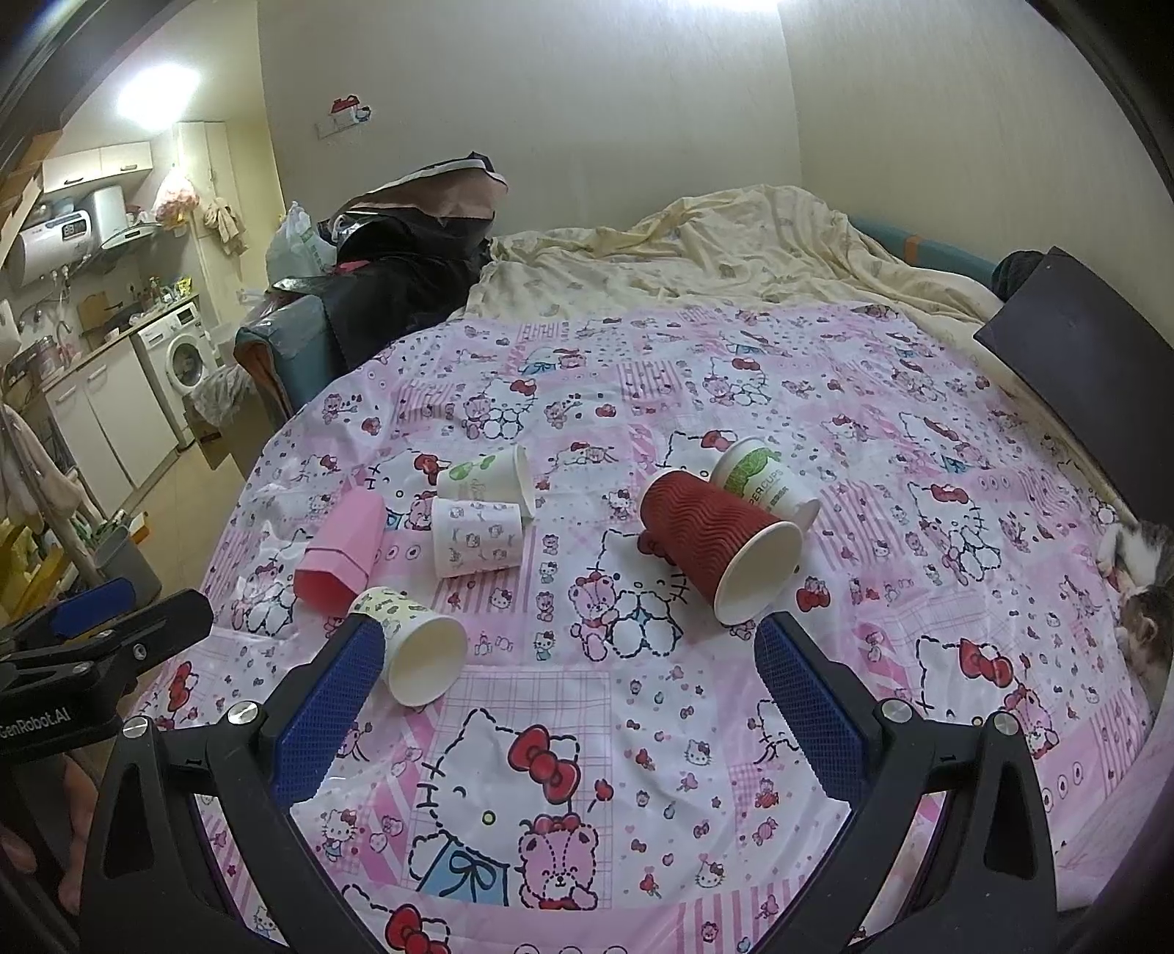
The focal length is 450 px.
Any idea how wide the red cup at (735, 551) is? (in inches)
A gripper closing on the red cup at (735, 551) needs an opening of about 2.8 inches.
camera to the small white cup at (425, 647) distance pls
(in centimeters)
The small white cup at (425, 647) is at a depth of 27.7 centimeters.
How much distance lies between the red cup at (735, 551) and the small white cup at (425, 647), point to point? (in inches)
Going straight from the red cup at (735, 551) to the small white cup at (425, 647) covers 8.4 inches.
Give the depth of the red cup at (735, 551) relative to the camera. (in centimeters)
The red cup at (735, 551) lies at roughly 27.8 centimeters from the camera.
